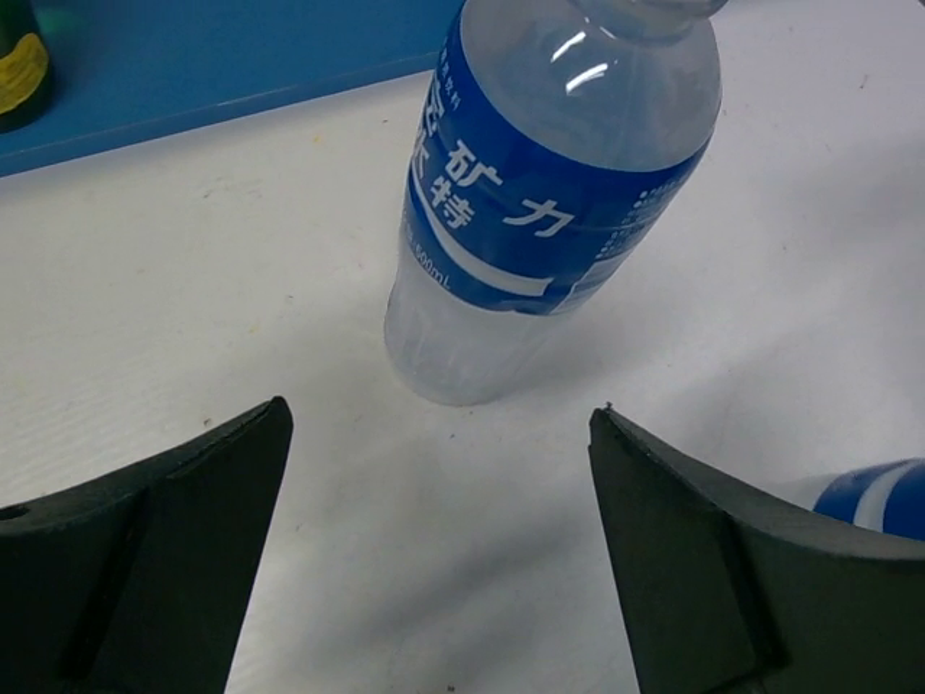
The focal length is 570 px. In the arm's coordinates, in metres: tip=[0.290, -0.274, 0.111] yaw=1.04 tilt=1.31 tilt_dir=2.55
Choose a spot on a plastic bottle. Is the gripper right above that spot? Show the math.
Plastic bottle: pixel (570, 119)
Spot straight below the gripper: (396, 484)
Gap right in the image ≈ 0.011 m
Gap up in the image ≈ 0.038 m
Image right, in the arm's axes = (cos(yaw), sin(yaw)) = (cos(1.04), sin(1.04)) = (0.506, 0.862)
Image up, in the arm's axes = (-sin(yaw), cos(yaw)) = (-0.862, 0.506)
Move = gap right · image right + gap up · image up = 0.011 · (0.506, 0.862) + 0.038 · (-0.862, 0.506) = (-0.027, 0.029) m
Goal = tip + move = (0.290, -0.274) + (-0.027, 0.029) = (0.263, -0.245) m
Length of the move = √((-0.027)² + 0.029²) = 0.040 m
Lined up (within 0.02 m)? 0.040 ≥ 0.02, so no
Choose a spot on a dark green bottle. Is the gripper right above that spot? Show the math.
Dark green bottle: pixel (23, 54)
Spot straight below the gripper: (396, 484)
Gap right in the image ≈ -0.162 m
Gap up in the image ≈ 0.152 m
Image right, in the arm's axes = (cos(yaw), sin(yaw)) = (cos(1.04), sin(1.04)) = (0.506, 0.862)
Image up, in the arm's axes = (-sin(yaw), cos(yaw)) = (-0.862, 0.506)
Move = gap right · image right + gap up · image up = -0.162 · (0.506, 0.862) + 0.152 · (-0.862, 0.506) = (-0.213, -0.063) m
Goal = tip + move = (0.290, -0.274) + (-0.213, -0.063) = (0.077, -0.337) m
Length of the move = √((-0.213)² + (-0.063)²) = 0.222 m
Lined up (within 0.02 m)? 0.222 ≥ 0.02, so no
